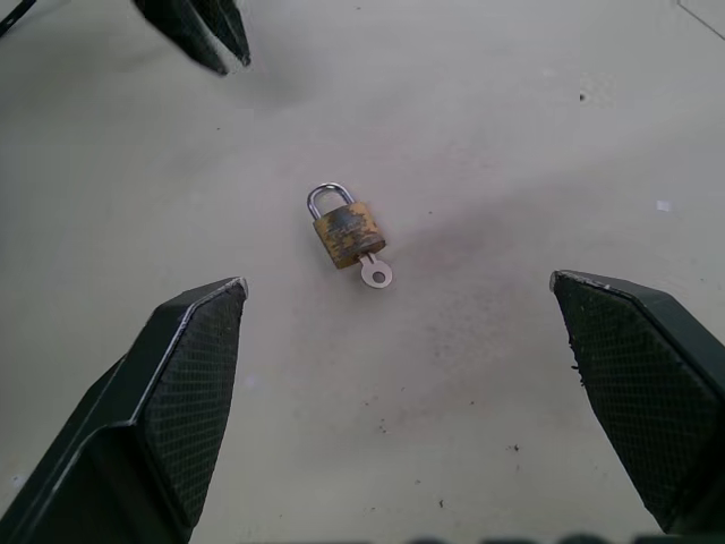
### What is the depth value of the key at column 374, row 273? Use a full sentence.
The key at column 374, row 273 appears at a camera distance of 7.4 inches.

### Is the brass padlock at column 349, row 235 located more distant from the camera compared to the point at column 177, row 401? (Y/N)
Y

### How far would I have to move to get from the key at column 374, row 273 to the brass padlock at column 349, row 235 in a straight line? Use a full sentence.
The actual distance between the key at column 374, row 273 and the brass padlock at column 349, row 235 is close to 0.8 inches.

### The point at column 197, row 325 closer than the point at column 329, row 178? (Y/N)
Y

